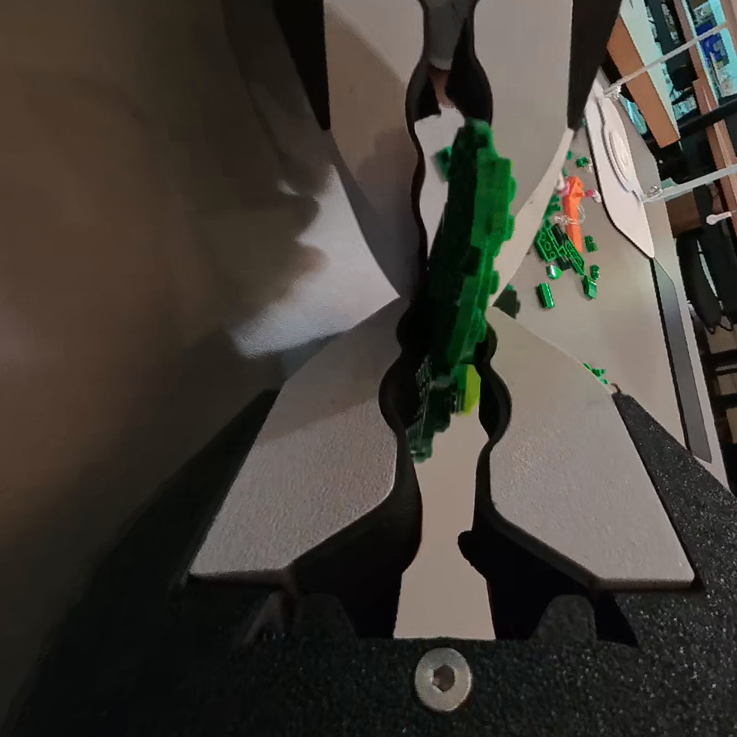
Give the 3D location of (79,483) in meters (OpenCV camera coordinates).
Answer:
(-0.060, 0.025, 0.120)

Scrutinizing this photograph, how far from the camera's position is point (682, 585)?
2.25 inches

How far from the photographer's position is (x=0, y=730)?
0.104m

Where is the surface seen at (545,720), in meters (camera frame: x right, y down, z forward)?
(0.018, 0.034, 0.046)

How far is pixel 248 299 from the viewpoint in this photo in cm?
15.8

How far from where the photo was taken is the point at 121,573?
70 millimetres

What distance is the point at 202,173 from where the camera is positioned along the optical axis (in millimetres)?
157

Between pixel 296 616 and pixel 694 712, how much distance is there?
4.4cm

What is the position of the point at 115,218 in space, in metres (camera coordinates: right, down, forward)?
(-0.063, -0.039, 0.137)

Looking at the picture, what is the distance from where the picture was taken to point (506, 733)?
0.149 feet

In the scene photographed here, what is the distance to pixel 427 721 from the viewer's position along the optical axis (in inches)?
1.88

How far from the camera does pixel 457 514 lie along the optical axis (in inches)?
7.86

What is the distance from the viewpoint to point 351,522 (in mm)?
71
